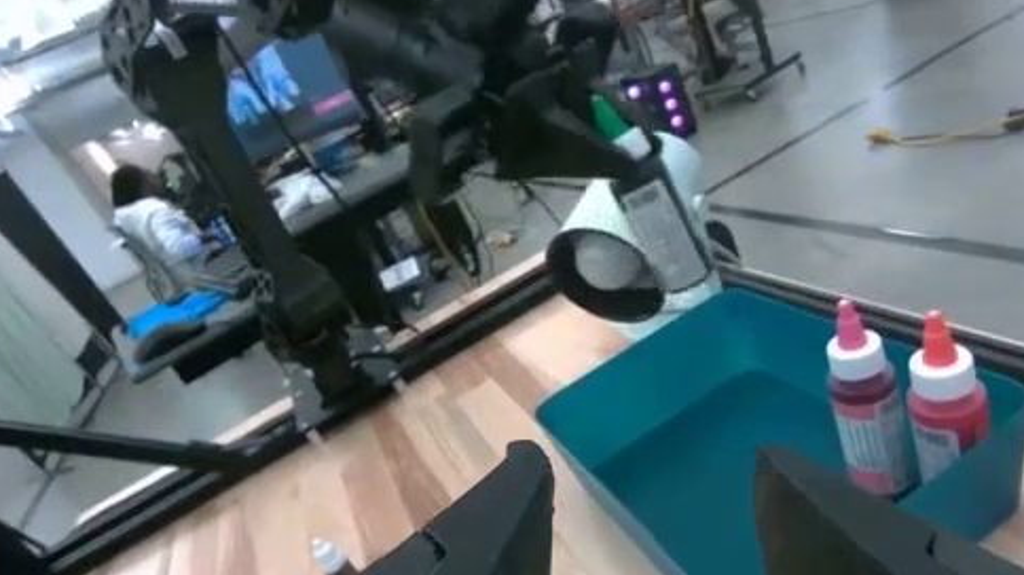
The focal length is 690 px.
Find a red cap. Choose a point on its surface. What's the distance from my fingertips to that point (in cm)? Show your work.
Where the fingertips would meet: pixel (655, 468), depth ≈ 10.9 cm
Red cap: pixel (940, 349), depth ≈ 31.9 cm
Ahead = object depth - fingertip depth = 31.9 - 10.9 = 21.0 cm
Right of the fingertips ≈ 15.3 cm
Down from the fingertips ≈ -1.9 cm
Total distance = sqrt(ahead^2 + right^2 + down^2) = sqrt(21.0^2 + 15.3^2 + (-1.9)^2) = 26.1 cm
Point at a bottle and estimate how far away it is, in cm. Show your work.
Pixel: (866, 396)
Edges: (832, 406), (898, 392)
Size in the image = sqrt((898 - 832)^2 + (406 - 392)^2) = 67 px
Real size ≈ 3.4 cm
Distance = focal length * real size / size in the image = 690 * 3.4 / 67 = 35.0 cm
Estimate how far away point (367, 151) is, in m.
1.65
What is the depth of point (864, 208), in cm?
294.9
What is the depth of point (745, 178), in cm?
376.9
